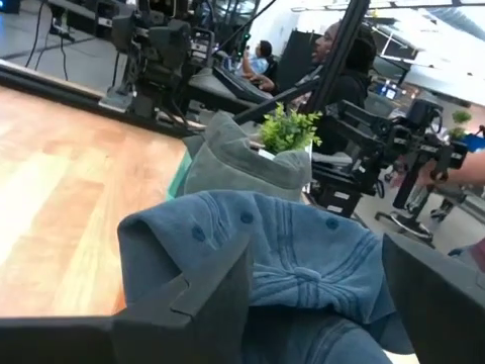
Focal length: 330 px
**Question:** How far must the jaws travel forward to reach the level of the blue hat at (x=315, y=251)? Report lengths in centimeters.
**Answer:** Still 11.3 centimeters.

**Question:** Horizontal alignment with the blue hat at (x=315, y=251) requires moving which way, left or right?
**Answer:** Right, I think.

